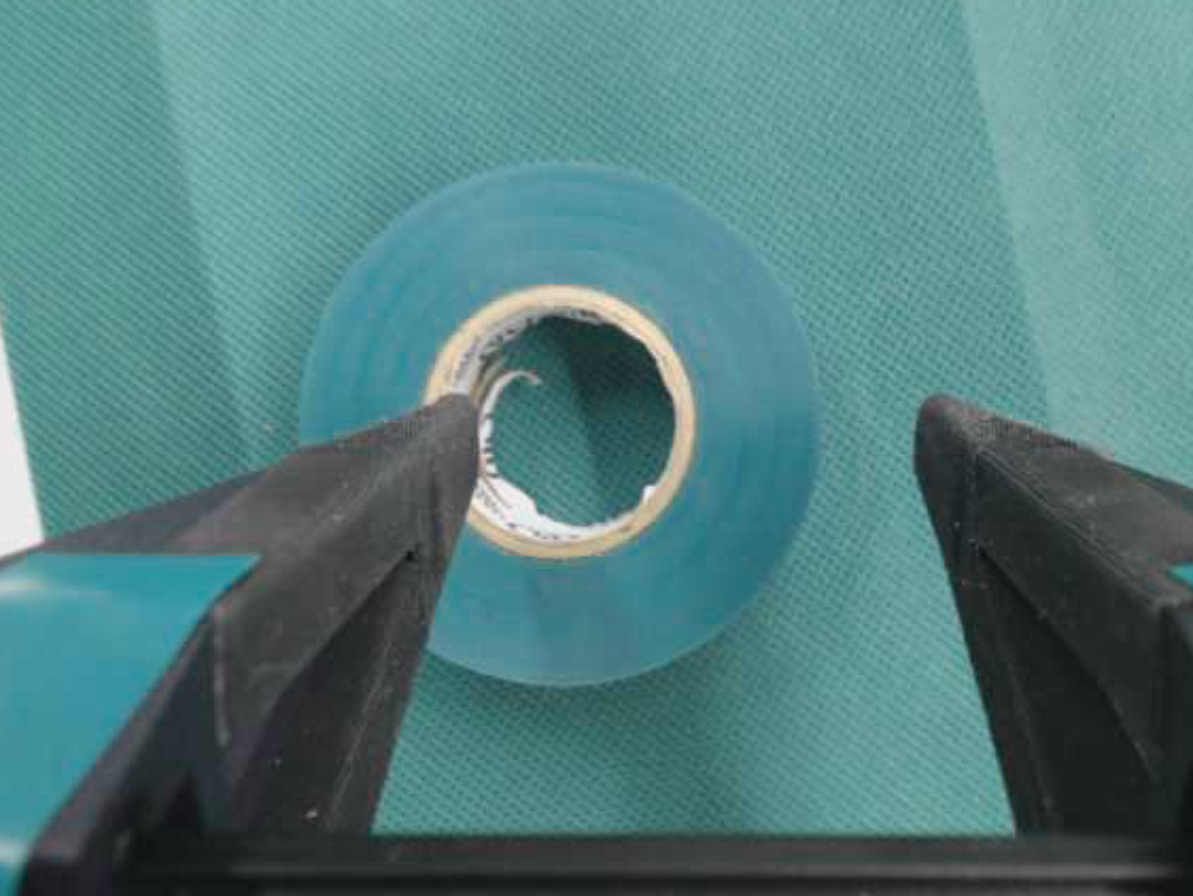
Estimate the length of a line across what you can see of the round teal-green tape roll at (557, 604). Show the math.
True size ~ 7.0 cm
Edges: (438, 195), (708, 637)
Size in the image = sqrt((708 - 438)**2 + (637 - 195)**2) = 518 px
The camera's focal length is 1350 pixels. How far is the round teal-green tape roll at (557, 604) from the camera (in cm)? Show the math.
Distance from the camera = focal length * true size / size in the image = 1350 * 7.0 / 518 = 18.2 cm
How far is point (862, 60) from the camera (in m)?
0.197
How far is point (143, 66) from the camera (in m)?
0.204
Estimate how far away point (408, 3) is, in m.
0.202
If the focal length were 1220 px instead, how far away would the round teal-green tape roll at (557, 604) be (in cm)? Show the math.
Distance from the camera = focal length * true size / size in the image = 1220 * 7.0 / 518 = 16.5 cm
